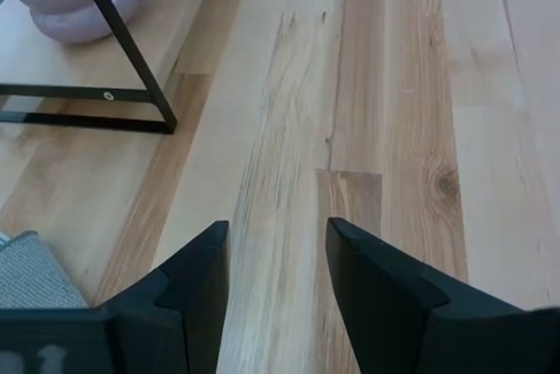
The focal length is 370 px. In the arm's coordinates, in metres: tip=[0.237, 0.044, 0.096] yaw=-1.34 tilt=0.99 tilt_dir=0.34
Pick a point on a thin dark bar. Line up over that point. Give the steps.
Thin dark bar: pixel (142, 69)
Spot straight below the gripper: (295, 325)
Offset right in the image ≈ -0.080 m
Offset up in the image ≈ 0.138 m
Image right, in the arm's axes = (cos(yaw), sin(yaw)) = (cos(-1.34), sin(-1.34)) = (0.229, -0.973)
Image up, in the arm's axes = (-sin(yaw), cos(yaw)) = (0.973, 0.229)
Move = offset right × image right + offset up × image up = -0.080 × (0.229, -0.973) + 0.138 × (0.973, 0.229) = (0.116, 0.109) m
Goal = tip + move = (0.237, 0.044) + (0.116, 0.109) = (0.353, 0.153) m
Length of the move = √(0.116² + 0.109²) = 0.159 m
Lined up already (within 0.02 m)? 0.159 ≥ 0.02, so no
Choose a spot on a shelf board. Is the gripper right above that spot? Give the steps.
Shelf board: pixel (9, 55)
Spot straight below the gripper: (295, 325)
Offset right in the image ≈ -0.207 m
Offset up in the image ≈ 0.200 m
Image right, in the arm's axes = (cos(yaw), sin(yaw)) = (cos(-1.34), sin(-1.34)) = (0.229, -0.973)
Image up, in the arm's axes = (-sin(yaw), cos(yaw)) = (0.973, 0.229)
Move = offset right × image right + offset up × image up = -0.207 × (0.229, -0.973) + 0.200 × (0.973, 0.229) = (0.147, 0.247) m
Goal = tip + move = (0.237, 0.044) + (0.147, 0.247) = (0.384, 0.291) m
Length of the move = √(0.147² + 0.247²) = 0.287 m
Lined up (within 0.02 m)? 0.287 ≥ 0.02, so no
